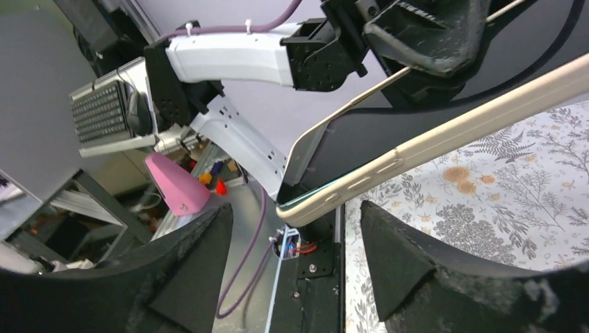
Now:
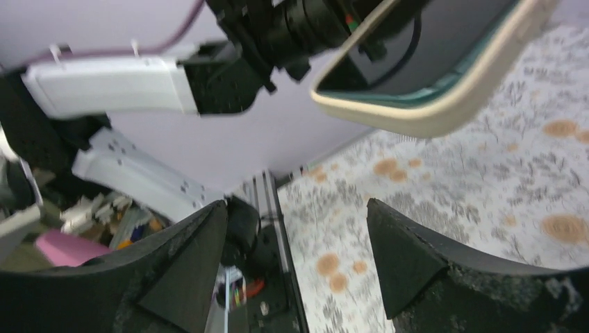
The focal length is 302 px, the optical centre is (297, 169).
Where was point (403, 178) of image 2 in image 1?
[471, 192]
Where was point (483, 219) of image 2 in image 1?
[537, 258]
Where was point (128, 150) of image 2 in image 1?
[233, 116]
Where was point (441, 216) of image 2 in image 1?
[496, 241]
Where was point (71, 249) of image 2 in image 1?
[168, 171]
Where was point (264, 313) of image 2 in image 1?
[311, 271]
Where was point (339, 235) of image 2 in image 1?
hidden
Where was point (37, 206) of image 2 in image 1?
[153, 136]
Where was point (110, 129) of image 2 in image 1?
[222, 96]
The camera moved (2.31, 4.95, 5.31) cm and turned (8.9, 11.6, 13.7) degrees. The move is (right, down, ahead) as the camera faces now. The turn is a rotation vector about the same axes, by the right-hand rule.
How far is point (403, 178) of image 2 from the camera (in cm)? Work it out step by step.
Match in image 1: (471, 192)
Lens distortion: small
Without the rotation = (471, 192) rotated by (-8.9, -11.6, -13.7) degrees = (405, 203)
Disparity in y = 203 - 178 = 25 px
Pixels from centre = 203 - 169 = 34 px
Depth = (focal length * move down - pixels from centre * move ahead) / disparity = (302 * 4.95 - 34 * 5.31) / 25 = (1494.9 - 180.54) / 25 = 1314.36 / 25 = 52.6 cm
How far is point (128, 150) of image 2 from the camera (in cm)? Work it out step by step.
Match in image 1: (233, 116)
Lens distortion: small
Without the rotation = (233, 116) rotated by (-8.9, -11.6, -13.7) degrees = (161, 186)
Disparity in y = 186 - 150 = 36 px
Pixels from centre = 186 - 169 = 17 px
Depth = (focal length * move down - pixels from centre * move ahead) / disparity = (302 * 4.95 - 17 * 5.31) / 36 = (1494.9 - 90.27) / 36 = 1404.63 / 36 = 39.0 cm
